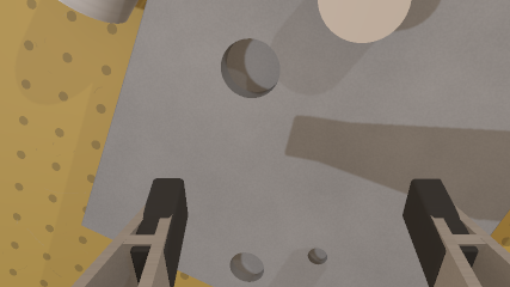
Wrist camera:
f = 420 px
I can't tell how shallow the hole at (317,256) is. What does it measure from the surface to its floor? 0.3 centimetres
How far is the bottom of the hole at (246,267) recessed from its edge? 0.5 centimetres
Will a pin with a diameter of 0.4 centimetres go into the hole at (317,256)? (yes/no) yes
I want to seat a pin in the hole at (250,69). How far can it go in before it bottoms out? 0.9 centimetres
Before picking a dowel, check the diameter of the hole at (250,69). 2.1 centimetres
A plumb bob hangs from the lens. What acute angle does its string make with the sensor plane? 65°
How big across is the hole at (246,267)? 1.4 centimetres
